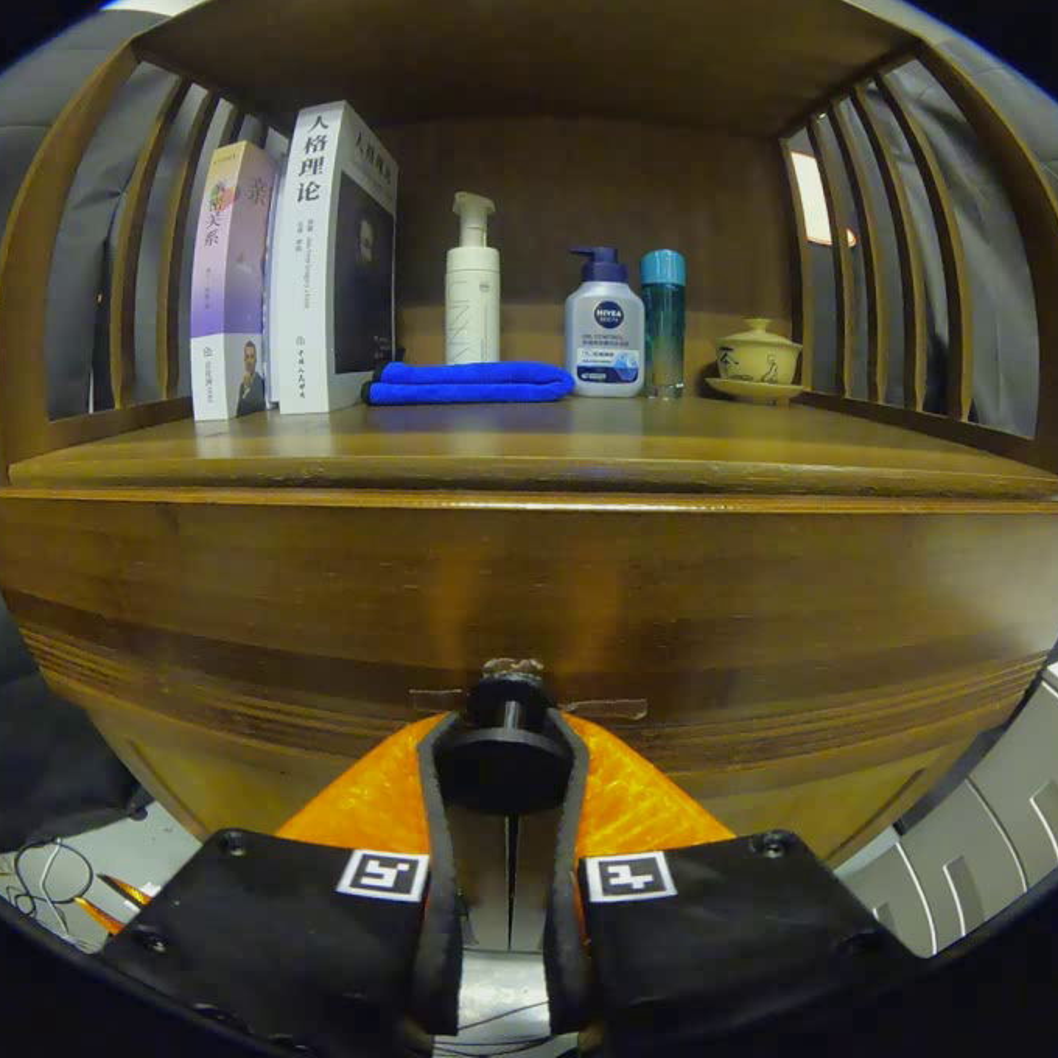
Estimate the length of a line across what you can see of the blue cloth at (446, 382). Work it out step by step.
Actual span: about 13.0 cm
Edge pixels: (372, 384), (571, 381)
Span in the image = sqrt((571 - 372)^2 + (384 - 381)^2) = 199 px
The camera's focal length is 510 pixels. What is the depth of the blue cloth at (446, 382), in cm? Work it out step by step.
Depth = focal length * actual span / span in the image = 510 * 13.0 / 199 = 33.3 cm
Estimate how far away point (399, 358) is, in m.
0.425
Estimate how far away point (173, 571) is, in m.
0.159
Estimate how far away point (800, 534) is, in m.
0.143
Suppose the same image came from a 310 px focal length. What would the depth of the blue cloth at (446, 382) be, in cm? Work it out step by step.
Depth = focal length * actual span / span in the image = 310 * 13.0 / 199 = 20.3 cm
